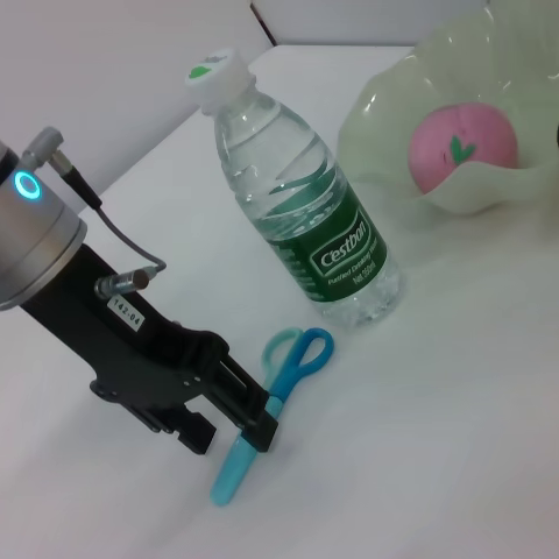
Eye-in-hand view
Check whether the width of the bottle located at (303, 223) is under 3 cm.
no
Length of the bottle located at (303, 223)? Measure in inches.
about 7.1 in
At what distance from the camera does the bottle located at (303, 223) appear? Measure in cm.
about 37.1 cm
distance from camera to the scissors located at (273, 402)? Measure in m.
about 0.413 m
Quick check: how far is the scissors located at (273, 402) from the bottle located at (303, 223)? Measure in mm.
about 112 mm
